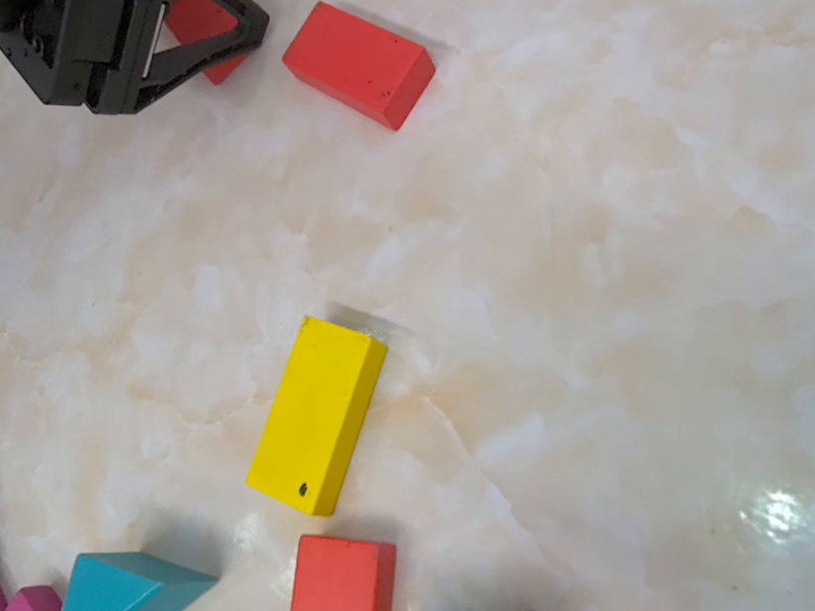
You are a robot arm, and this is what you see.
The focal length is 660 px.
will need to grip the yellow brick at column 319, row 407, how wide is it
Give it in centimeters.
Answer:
3.2
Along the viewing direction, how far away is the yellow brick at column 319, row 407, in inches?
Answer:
9.1
